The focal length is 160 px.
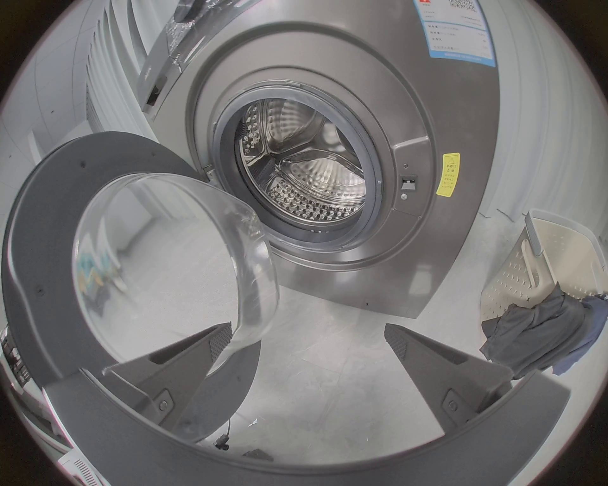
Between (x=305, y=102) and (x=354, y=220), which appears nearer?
(x=305, y=102)

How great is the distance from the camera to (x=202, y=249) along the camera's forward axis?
3.795 ft

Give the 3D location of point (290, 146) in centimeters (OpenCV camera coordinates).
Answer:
(-4.7, -33.0, 51.1)

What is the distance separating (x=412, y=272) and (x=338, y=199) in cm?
31.2

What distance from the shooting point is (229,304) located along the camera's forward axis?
0.721 metres

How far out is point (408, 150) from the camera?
0.148 meters

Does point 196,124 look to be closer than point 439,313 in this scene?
Yes

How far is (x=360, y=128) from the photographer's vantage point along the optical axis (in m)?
0.154

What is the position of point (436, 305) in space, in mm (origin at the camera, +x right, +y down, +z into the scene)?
(437, 207, 435)

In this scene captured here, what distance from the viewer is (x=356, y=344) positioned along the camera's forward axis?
1.491 feet

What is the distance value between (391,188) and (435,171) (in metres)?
0.060

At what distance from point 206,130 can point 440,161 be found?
0.358 meters

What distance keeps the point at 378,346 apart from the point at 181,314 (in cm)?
100.3

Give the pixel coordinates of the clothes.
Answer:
(537,332)

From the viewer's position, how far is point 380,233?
25.3 cm

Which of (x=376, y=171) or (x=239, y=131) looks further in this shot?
(x=239, y=131)

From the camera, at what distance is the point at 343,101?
0.141 metres

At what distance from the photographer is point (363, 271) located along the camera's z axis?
1.114ft
